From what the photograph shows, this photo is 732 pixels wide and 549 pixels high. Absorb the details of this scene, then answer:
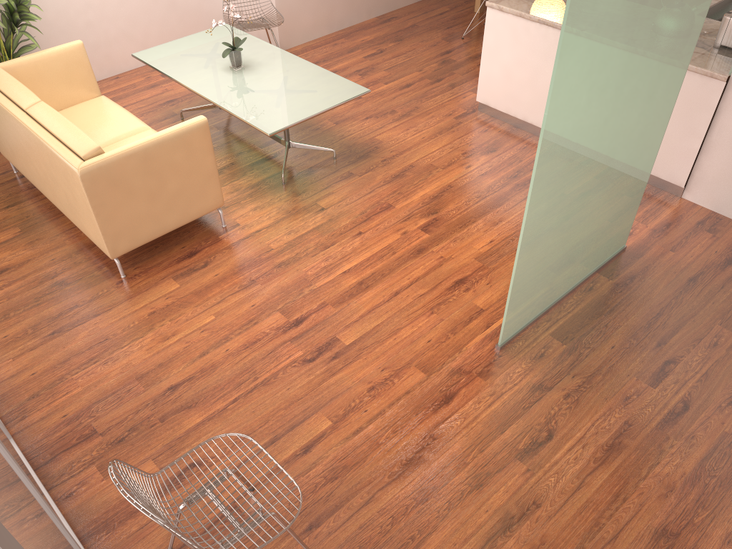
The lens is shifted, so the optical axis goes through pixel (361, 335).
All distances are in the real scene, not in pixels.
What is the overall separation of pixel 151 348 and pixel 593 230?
263cm

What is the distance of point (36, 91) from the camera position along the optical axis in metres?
4.69

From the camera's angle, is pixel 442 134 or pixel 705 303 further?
pixel 442 134

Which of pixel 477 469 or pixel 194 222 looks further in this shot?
pixel 194 222

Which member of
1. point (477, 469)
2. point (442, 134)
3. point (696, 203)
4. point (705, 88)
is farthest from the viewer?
point (442, 134)

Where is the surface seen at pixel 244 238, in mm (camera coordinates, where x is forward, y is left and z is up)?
(4336, 806, 669)

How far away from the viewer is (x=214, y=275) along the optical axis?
160 inches

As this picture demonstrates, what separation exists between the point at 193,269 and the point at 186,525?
1.83 m

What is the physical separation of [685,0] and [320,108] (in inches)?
92.9

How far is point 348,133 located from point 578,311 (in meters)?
2.61

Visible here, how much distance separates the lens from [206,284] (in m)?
4.01

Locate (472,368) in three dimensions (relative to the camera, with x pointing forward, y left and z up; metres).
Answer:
(3.48, -0.61, -0.18)

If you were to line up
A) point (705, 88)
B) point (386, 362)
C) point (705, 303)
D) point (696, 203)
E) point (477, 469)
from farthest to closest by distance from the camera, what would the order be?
point (696, 203), point (705, 88), point (705, 303), point (386, 362), point (477, 469)

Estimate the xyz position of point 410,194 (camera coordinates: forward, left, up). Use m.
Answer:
(4.68, -0.37, 1.05)

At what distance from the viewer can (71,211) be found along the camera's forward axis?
4.06 meters

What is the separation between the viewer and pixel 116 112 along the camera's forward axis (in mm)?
4742

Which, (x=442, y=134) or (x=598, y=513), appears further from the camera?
(x=442, y=134)

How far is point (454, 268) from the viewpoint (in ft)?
13.4

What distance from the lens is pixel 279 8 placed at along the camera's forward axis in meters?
6.25

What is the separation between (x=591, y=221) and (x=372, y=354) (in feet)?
4.70

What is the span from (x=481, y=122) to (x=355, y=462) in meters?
3.54

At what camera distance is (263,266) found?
4.12 meters

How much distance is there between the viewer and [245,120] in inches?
171
